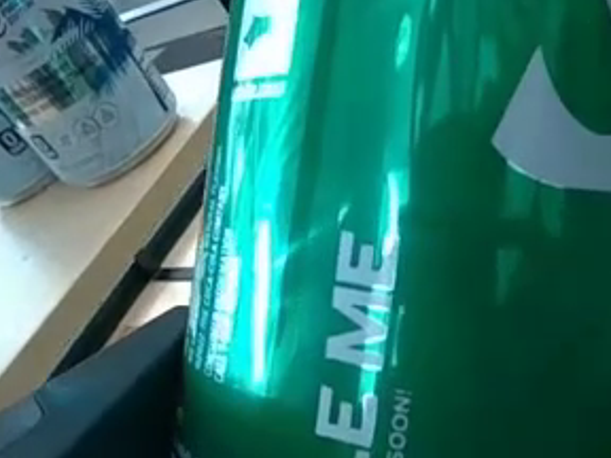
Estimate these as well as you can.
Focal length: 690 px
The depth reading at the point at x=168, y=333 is 95 millimeters.
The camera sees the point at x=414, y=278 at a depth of 66 millimeters.
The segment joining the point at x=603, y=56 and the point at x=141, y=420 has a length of 64 millimeters.
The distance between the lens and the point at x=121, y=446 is 76 millimeters.
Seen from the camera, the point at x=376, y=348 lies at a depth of 67 millimeters.
